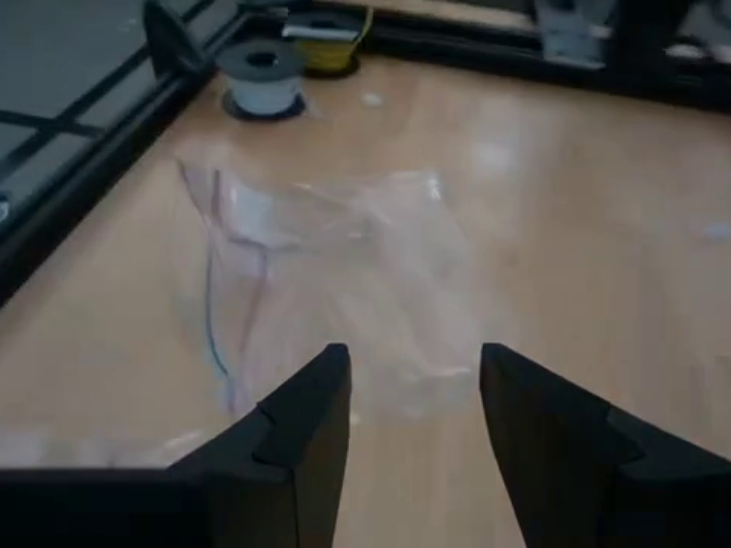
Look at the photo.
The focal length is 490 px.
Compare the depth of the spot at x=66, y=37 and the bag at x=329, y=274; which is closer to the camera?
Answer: The closer one is the bag at x=329, y=274.
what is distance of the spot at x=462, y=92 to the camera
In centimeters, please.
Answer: About 44 cm from the camera.
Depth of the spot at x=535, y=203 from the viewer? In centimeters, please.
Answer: Looks like 33 cm.
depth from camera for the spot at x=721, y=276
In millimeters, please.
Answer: Its depth is about 292 mm.
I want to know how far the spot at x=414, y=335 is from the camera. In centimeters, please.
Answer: Close to 25 cm.
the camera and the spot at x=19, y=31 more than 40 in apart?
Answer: yep
